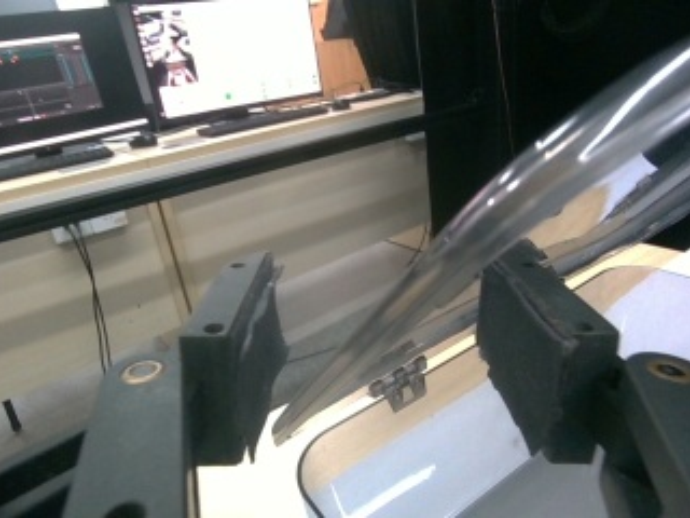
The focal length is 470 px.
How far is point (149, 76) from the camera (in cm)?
143.9
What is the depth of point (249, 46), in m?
1.55
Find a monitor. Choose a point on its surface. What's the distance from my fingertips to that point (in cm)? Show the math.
Where the fingertips would meet: at (375, 286), depth ≈ 11.2 cm
Monitor: at (225, 50), depth ≈ 152.0 cm
Forward = object depth - fingertip depth = 152.0 - 11.2 = 140.8 cm
Right of the fingertips ≈ -35.5 cm
Down from the fingertips ≈ -68.5 cm
Straight-line distance = √(forward² + right² + down²) = √(140.8² + (-35.5)² + (-68.5)²) = 160.6 cm
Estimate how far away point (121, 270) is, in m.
1.22
